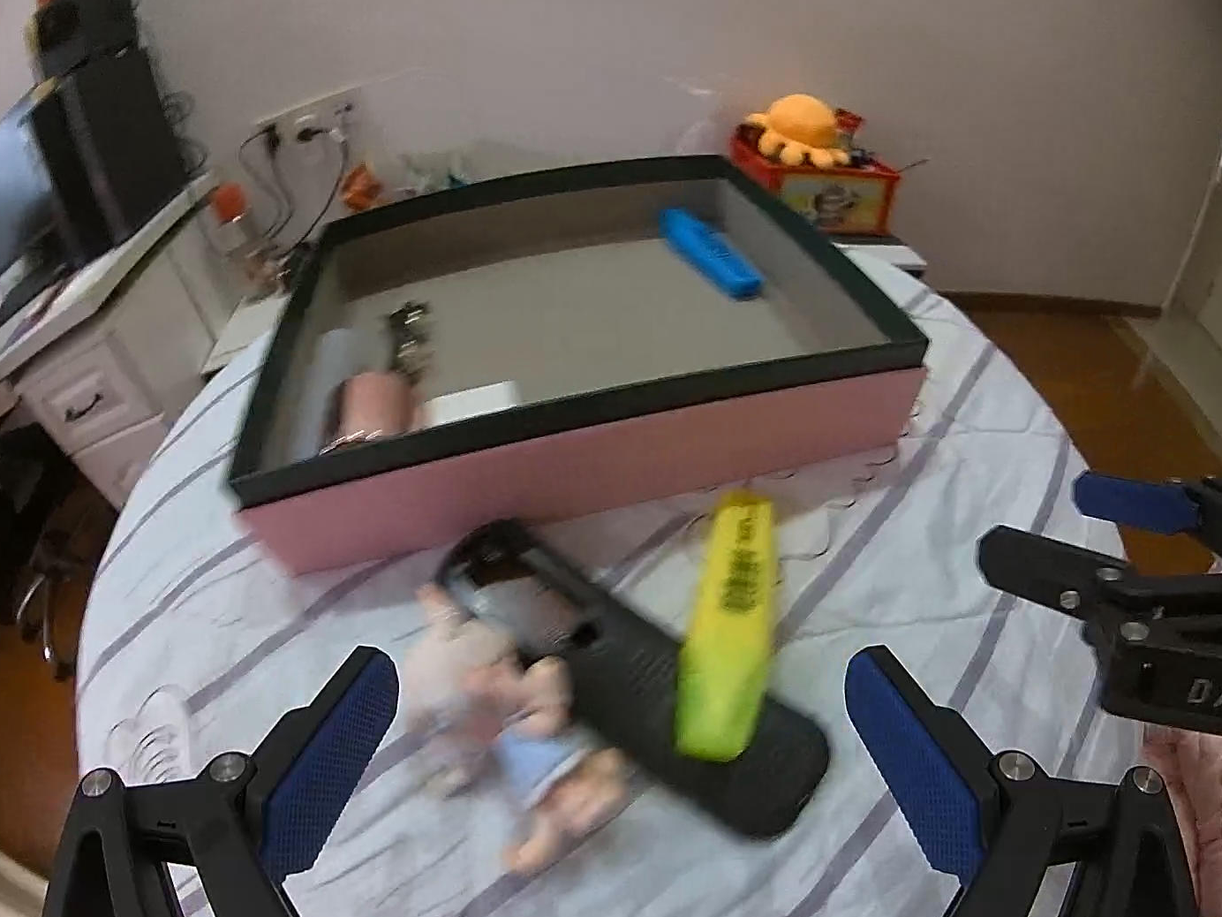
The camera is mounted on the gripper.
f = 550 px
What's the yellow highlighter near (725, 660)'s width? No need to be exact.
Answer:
26 millimetres
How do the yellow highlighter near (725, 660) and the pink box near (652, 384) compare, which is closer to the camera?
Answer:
the yellow highlighter
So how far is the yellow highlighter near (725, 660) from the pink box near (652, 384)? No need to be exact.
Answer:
89 millimetres
